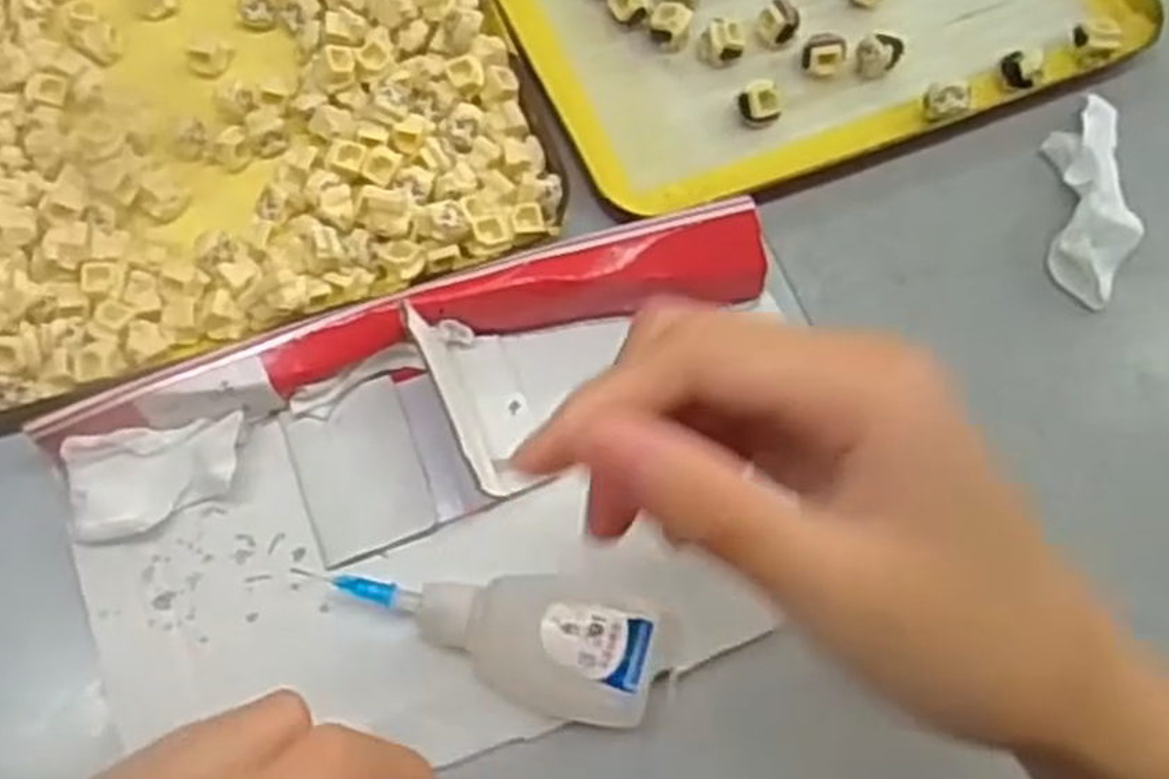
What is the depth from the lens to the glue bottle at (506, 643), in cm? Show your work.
Edges: (294, 569), (648, 701)
Physical size across the line of sight ≈ 10.9 cm
Size in pixels = √((648 - 294)² + (701 - 569)²) = 378 px
Focal length ≈ 1080 px
Distance = focal length · physical size / size in pixels = 1080 · 10.9 / 378 = 31.1 cm
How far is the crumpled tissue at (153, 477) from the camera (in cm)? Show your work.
Edges: (61, 458), (246, 426)
Physical size across the line of sight ≈ 5.7 cm
Size in pixels = √((246 - 61)² + (458 - 426)²) = 188 px
Distance = focal length · physical size / size in pixels = 1080 · 5.7 / 188 = 32.7 cm
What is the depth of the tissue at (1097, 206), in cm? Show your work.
Edges: (1087, 93), (1097, 311)
Physical size across the line of sight ≈ 7.8 cm
Size in pixels = √((1097 - 1087)² + (311 - 93)²) = 218 px
Distance = focal length · physical size / size in pixels = 1080 · 7.8 / 218 = 38.6 cm
